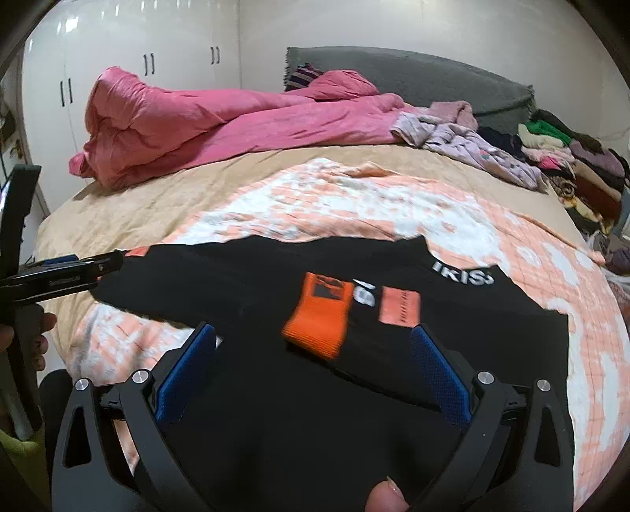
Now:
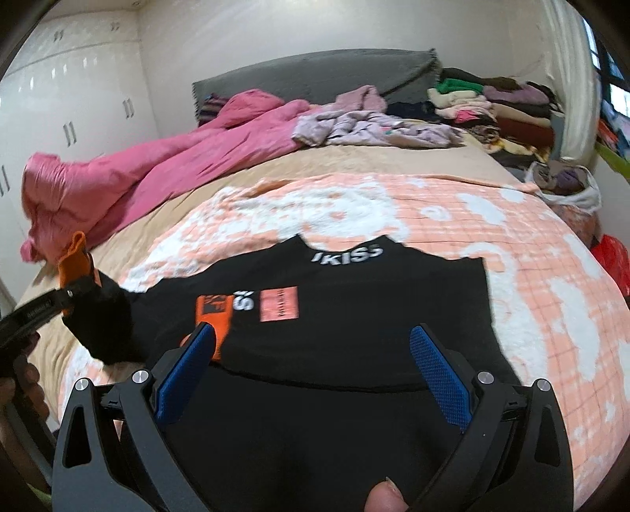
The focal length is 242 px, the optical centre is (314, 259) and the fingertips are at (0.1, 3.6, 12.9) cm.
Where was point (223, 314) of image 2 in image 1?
[339, 302]
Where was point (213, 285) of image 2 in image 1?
[317, 262]
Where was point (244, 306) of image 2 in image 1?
[366, 300]
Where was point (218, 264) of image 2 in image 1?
[328, 241]
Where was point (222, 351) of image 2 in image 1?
[340, 347]
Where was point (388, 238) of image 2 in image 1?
[500, 269]
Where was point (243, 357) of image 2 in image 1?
[360, 360]
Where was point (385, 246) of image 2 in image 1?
[496, 276]
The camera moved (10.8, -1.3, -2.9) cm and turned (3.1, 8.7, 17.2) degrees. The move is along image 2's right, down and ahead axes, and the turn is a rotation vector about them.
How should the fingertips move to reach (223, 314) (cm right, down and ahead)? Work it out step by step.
Same point in image 1: (339, 302)
Lens distortion: too large to triangulate
Estimated depth ≈ 26.0 cm
Right of the camera ≈ -10.5 cm
Down from the camera ≈ 6.4 cm
From the fingertips = (right, down, depth) - fingertips = (-10.5, 6.4, 26.0) - (0.1, 3.6, 12.9) = (-10.6, 2.8, 13.1) cm
If I closed now, would that point be between the fingertips? no
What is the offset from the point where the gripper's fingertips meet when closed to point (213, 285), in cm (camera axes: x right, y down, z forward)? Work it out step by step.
Same point in image 1: (317, 262)
Lens distortion: too large to triangulate
Estimated depth ≈ 30.5 cm
Right of the camera ≈ -13.5 cm
Down from the camera ≈ 3.5 cm
From the fingertips = (right, down, depth) - fingertips = (-13.5, 3.5, 30.5) - (0.1, 3.6, 12.9) = (-13.6, -0.1, 17.6) cm
If I closed now, would that point be between the fingertips? no
